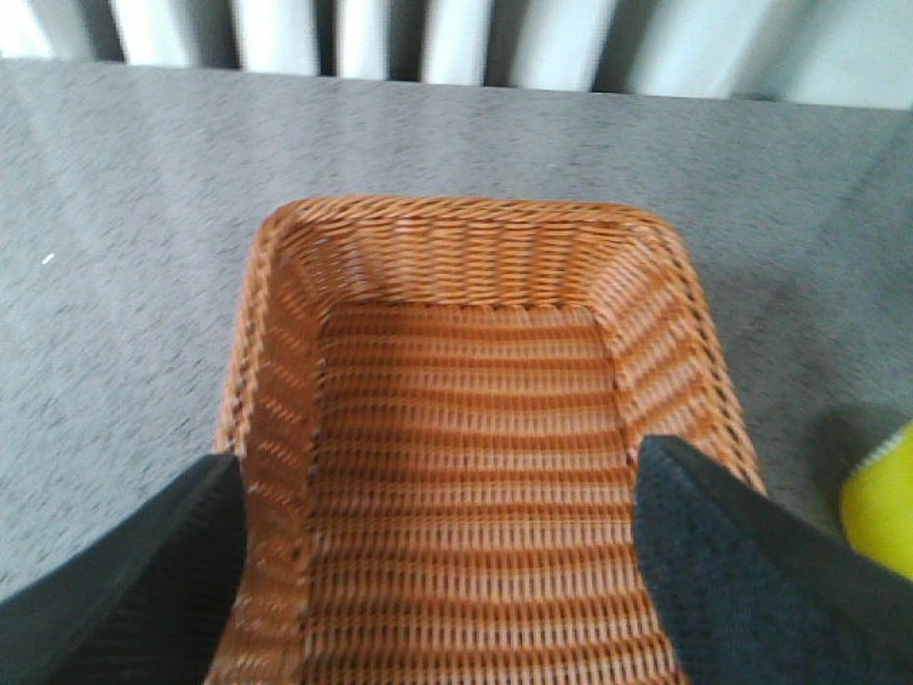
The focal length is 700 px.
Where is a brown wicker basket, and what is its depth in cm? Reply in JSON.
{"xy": [454, 370], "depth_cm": 40.2}
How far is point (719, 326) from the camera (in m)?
0.457
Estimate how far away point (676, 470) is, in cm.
9.7
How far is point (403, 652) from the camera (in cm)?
31.0
